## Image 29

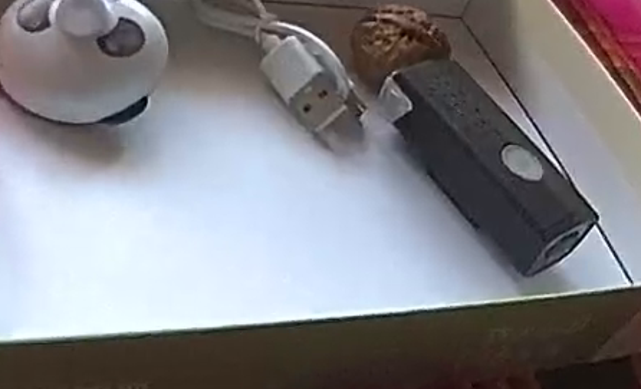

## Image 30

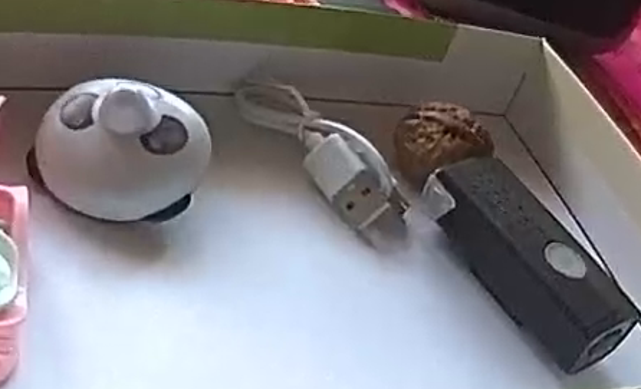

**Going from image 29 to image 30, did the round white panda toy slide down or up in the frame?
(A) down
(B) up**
A

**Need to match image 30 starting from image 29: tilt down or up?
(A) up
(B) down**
A

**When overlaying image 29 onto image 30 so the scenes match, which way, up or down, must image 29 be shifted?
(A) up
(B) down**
B

